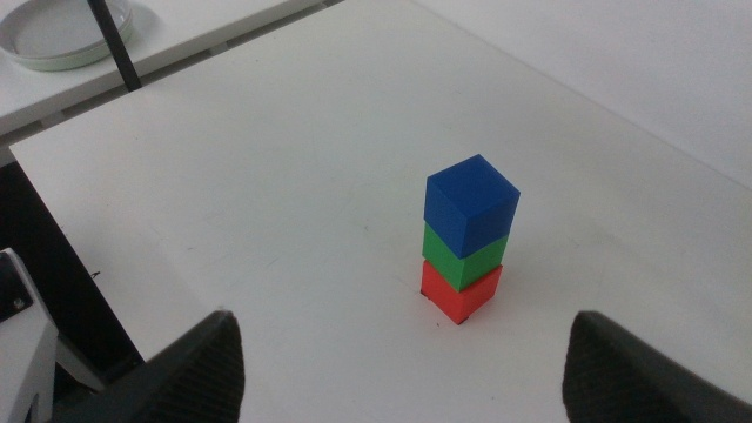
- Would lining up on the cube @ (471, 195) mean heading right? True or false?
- true
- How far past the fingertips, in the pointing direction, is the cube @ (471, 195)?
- 26.2 centimetres
